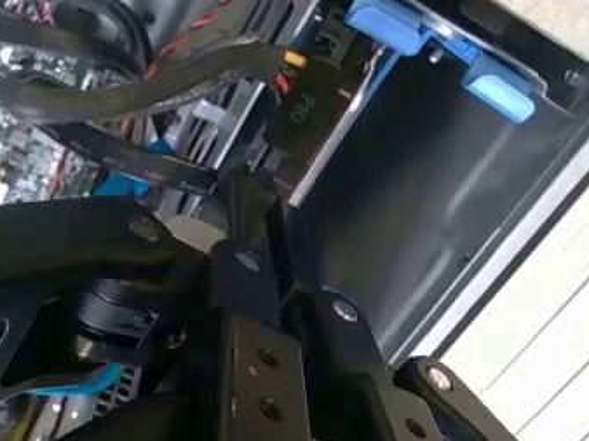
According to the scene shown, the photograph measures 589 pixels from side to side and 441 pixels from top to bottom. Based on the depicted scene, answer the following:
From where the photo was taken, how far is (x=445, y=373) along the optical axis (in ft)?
0.400

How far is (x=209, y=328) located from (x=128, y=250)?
2.0 cm

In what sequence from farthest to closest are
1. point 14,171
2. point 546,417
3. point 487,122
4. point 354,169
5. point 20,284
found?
point 546,417, point 14,171, point 354,169, point 487,122, point 20,284

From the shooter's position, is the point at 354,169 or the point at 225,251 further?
the point at 354,169

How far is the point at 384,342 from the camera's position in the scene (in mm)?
204

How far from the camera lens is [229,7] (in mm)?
210

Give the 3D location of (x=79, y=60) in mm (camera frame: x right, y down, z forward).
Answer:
(-92, -68, 290)

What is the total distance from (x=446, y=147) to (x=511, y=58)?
0.209ft

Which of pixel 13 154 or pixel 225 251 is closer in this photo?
pixel 225 251

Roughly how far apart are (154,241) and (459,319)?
3.85 inches

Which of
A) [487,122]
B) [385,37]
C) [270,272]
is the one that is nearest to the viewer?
[270,272]

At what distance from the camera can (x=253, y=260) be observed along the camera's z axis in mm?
126

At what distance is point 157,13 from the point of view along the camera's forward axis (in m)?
0.291

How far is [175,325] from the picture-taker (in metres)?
0.115

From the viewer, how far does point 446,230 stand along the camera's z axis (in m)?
0.203

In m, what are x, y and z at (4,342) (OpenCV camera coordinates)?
(-0.042, 0.017, 0.095)

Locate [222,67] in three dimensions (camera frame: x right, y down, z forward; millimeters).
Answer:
(-16, -33, 150)

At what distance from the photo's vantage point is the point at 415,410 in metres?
0.100

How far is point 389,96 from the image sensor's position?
0.285 meters

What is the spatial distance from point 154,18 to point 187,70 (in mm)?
159

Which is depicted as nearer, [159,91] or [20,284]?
[20,284]

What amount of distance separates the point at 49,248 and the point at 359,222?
17.2cm
